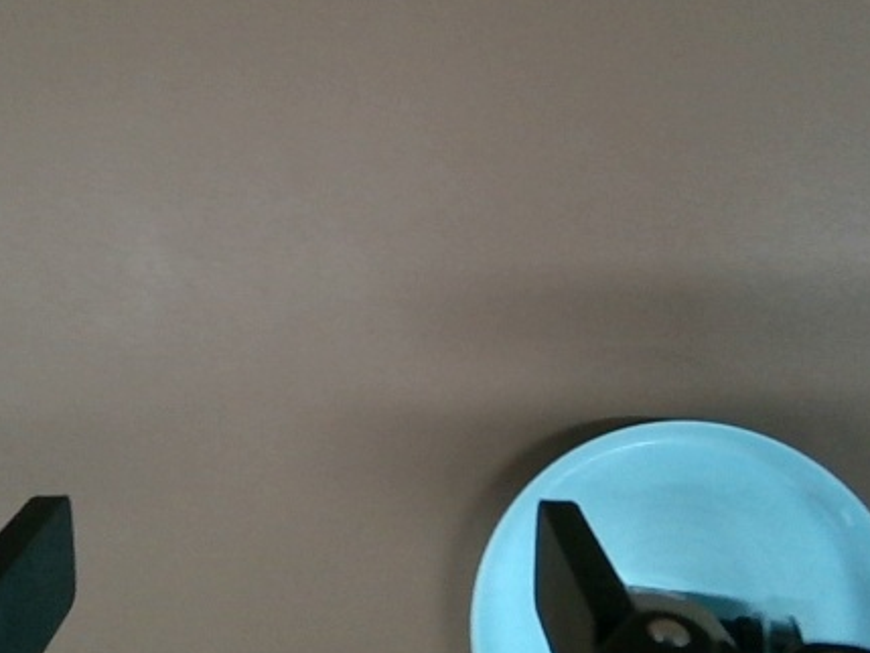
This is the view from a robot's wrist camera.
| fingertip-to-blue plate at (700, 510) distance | 26.1 centimeters |
